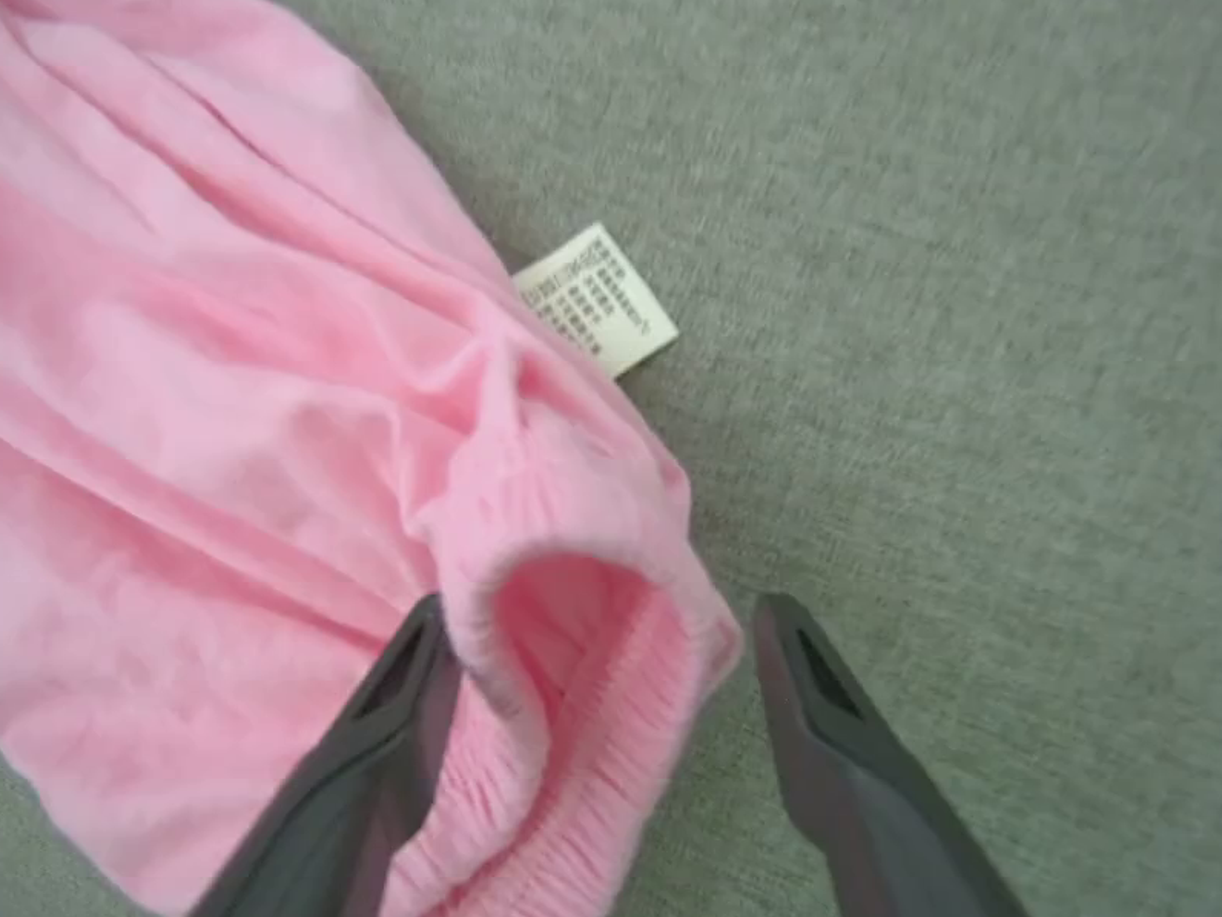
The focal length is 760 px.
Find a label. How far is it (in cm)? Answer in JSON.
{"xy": [587, 292], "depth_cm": 13.4}
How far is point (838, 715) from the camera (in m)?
0.085
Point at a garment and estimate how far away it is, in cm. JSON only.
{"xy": [88, 338], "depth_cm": 13.6}
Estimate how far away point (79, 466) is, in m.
0.136
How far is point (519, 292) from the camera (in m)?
0.136
